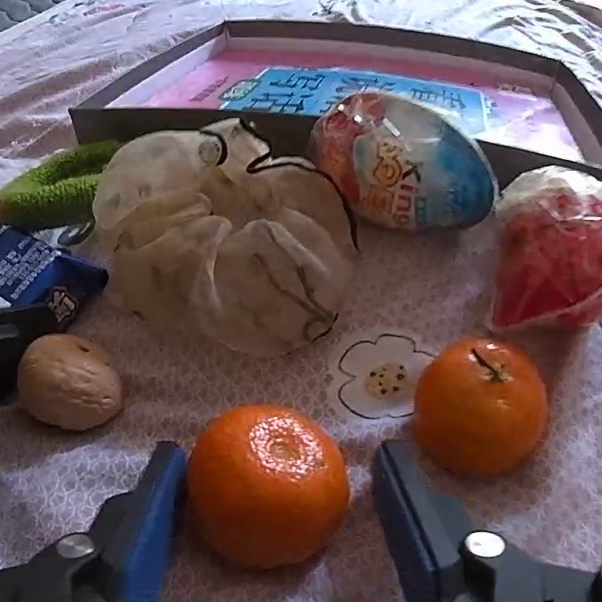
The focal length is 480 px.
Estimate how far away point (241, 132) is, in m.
0.16
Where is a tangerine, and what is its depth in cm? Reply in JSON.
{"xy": [268, 487], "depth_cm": 10.0}
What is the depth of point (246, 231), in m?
0.15
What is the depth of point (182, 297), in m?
0.14
